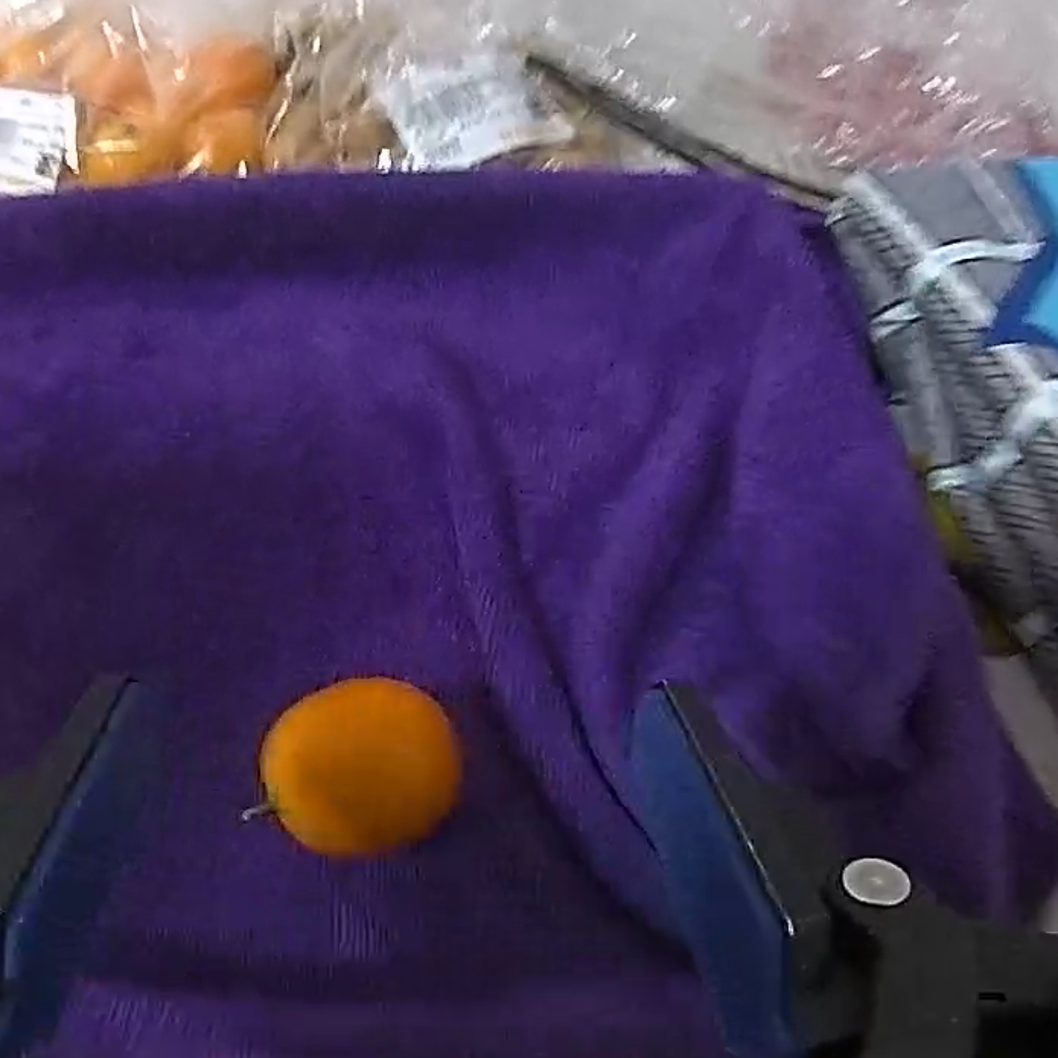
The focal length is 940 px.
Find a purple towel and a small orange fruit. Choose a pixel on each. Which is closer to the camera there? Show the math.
Purple towel: at (524, 445), depth ≈ 22.2 cm
Small orange fruit: at (363, 761), depth ≈ 15.4 cm
Comparison: 15.4 < 22.2
Closer to the camera: small orange fruit
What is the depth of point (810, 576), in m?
0.168
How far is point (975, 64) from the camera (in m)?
0.263
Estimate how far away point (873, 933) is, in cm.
6.4
